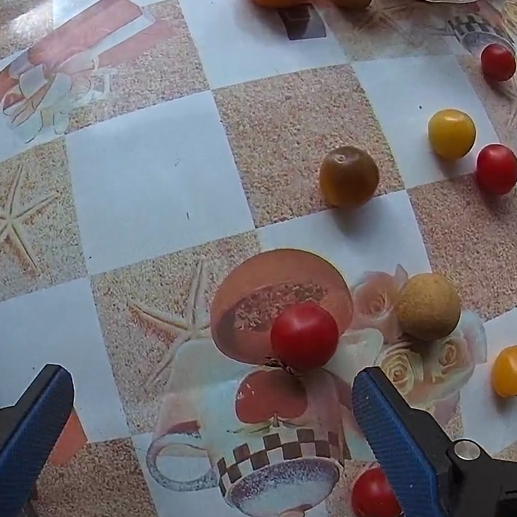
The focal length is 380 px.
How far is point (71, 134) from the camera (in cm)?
15.2
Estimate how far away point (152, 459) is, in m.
0.133
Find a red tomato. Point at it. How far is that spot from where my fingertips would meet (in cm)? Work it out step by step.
Where the fingertips would meet: pixel (209, 363), depth: about 13.1 cm
Red tomato: pixel (303, 335), depth: about 11.9 cm
Ahead = object depth - fingertip depth = 11.9 - 13.1 = -1.2 cm
Right of the fingertips: about 3.0 cm
Down from the fingertips: about -1.2 cm
Distance = sqrt(ahead^2 + right^2 + down^2) = sqrt((-1.2)^2 + 3.0^2 + (-1.2)^2) = 3.4 cm
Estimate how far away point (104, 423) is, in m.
0.136
